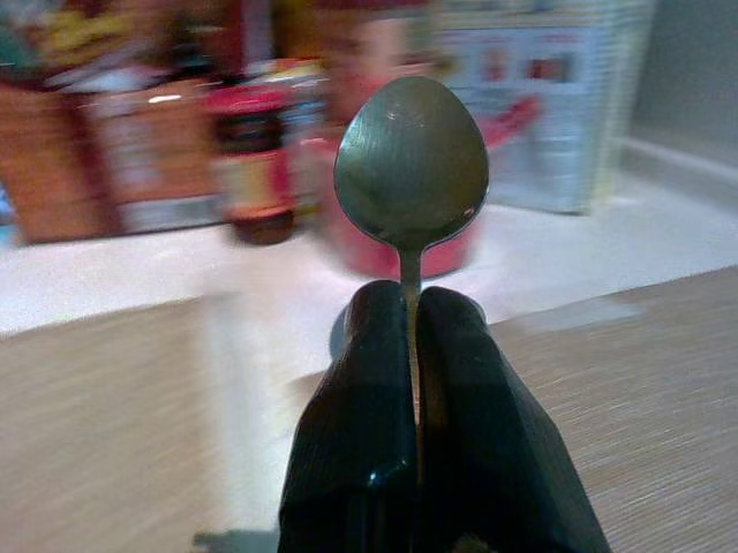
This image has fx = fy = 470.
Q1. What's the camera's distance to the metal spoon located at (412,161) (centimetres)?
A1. Somewhere near 13 cm.

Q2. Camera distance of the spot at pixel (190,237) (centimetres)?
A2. I'd estimate 37 cm.

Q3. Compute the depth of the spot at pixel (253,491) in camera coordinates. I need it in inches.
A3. It's roughly 7 in from the lens.

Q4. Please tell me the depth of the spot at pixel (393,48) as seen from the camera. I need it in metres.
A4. Roughly 0.27 m.

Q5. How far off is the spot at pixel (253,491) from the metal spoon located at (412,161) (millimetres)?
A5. My estimate is 131 mm.

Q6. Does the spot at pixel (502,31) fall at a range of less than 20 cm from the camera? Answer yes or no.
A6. no

